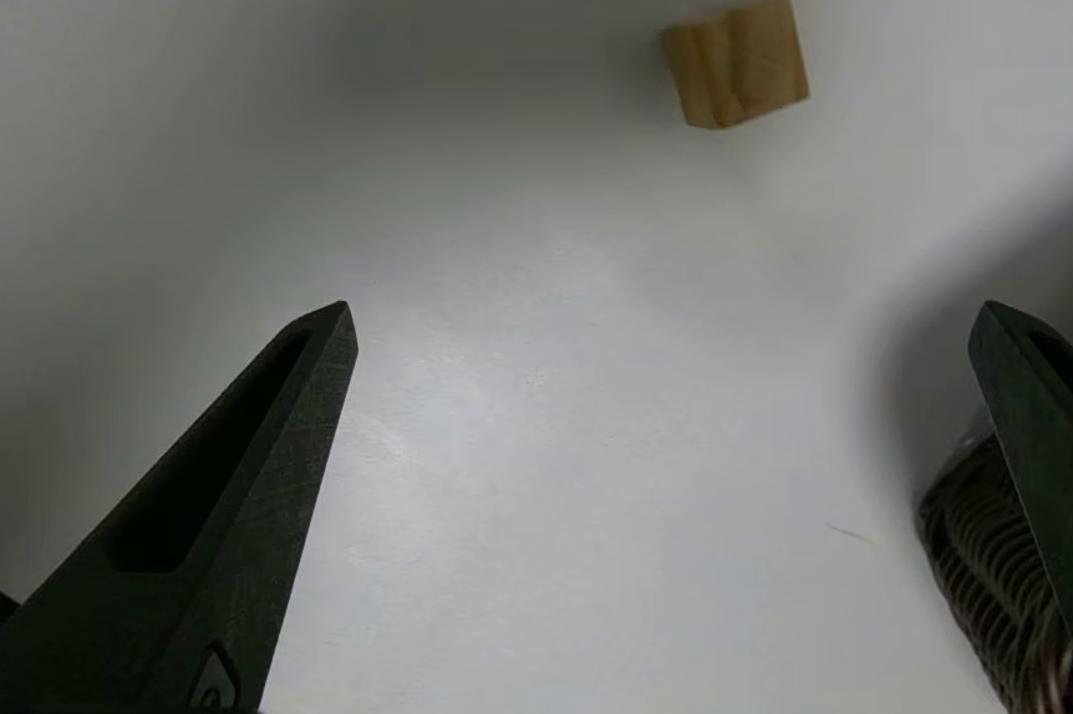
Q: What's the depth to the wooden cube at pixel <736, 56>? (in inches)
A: From the viewpoint of this photo, the wooden cube at pixel <736, 56> is 8in away.
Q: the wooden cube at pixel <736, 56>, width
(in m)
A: The real-world width of the wooden cube at pixel <736, 56> is close to 0.03m.
